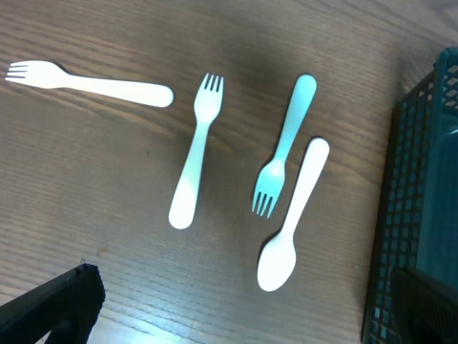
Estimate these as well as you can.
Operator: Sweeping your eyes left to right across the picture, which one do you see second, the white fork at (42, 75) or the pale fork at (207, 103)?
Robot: the pale fork
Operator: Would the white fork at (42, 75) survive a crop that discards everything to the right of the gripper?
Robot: yes
